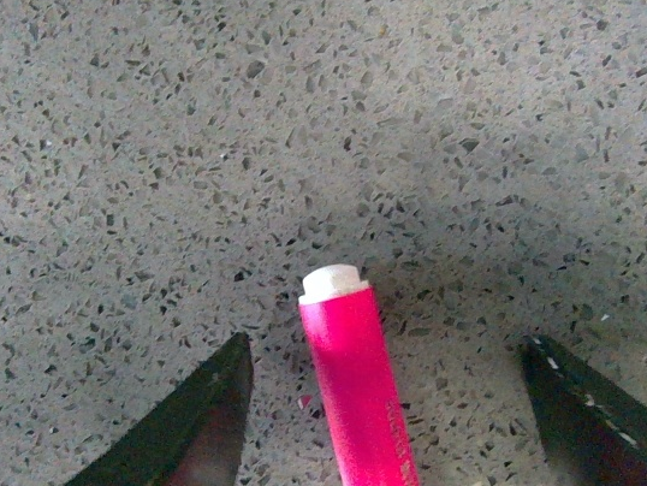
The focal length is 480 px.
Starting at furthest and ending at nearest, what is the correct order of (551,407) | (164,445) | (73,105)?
(73,105), (551,407), (164,445)

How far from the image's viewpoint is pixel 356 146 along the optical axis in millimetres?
103

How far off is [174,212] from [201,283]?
17mm

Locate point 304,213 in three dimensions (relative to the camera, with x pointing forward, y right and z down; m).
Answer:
(0.104, -0.004, -0.006)

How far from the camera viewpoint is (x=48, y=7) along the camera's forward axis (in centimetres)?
11.5

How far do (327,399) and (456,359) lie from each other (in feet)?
0.094

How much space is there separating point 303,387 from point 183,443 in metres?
0.039

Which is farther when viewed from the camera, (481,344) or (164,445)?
(481,344)

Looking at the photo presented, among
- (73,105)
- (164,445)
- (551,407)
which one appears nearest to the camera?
(164,445)

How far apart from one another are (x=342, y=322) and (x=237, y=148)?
4.6 centimetres

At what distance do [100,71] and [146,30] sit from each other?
0.014 m

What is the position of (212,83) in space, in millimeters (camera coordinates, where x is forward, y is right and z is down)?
(108, -25, -36)

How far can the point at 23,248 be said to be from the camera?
4.43 inches

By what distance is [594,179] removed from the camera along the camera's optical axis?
0.316ft

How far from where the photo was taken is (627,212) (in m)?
0.095

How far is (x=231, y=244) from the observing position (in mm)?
106

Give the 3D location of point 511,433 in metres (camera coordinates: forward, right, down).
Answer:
(0.097, 0.039, 0.039)

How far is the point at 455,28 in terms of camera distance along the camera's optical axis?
0.101 m

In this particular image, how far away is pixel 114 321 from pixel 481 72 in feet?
0.319

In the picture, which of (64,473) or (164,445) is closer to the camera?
(164,445)

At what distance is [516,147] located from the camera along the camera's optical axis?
9.9 centimetres

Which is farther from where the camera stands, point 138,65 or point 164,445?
point 138,65

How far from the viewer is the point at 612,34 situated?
0.318 ft
